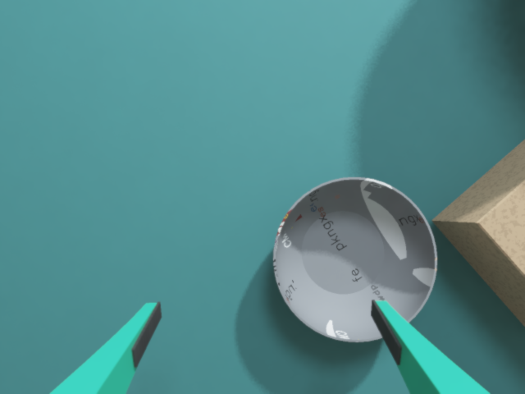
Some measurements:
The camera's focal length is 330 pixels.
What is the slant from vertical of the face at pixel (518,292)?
0°
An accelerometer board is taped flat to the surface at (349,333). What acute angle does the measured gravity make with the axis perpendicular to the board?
81°
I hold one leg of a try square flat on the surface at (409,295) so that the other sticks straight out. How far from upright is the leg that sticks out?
69°
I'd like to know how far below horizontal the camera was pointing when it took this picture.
87°
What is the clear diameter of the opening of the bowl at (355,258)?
9cm
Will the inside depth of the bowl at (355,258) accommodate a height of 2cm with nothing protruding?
Yes
